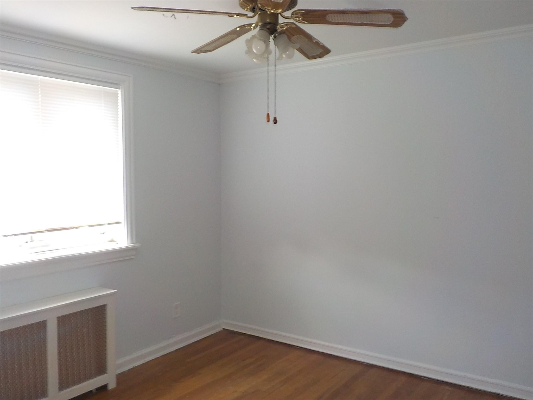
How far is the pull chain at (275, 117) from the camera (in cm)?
202.1
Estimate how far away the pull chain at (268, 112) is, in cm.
202.2
